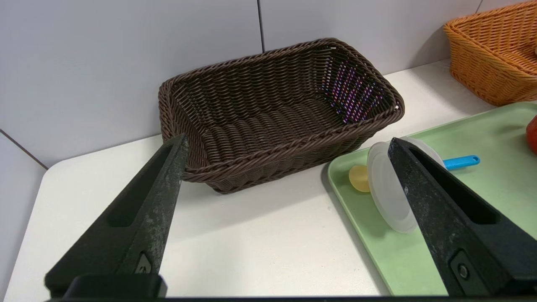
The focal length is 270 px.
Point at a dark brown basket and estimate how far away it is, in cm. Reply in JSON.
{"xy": [277, 113], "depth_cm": 47.3}
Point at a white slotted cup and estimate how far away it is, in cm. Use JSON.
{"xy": [388, 189], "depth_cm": 31.7}
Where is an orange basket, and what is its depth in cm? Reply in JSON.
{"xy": [495, 55], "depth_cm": 40.3}
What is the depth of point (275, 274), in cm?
31.2
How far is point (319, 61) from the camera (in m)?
0.450
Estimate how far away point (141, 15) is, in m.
0.339
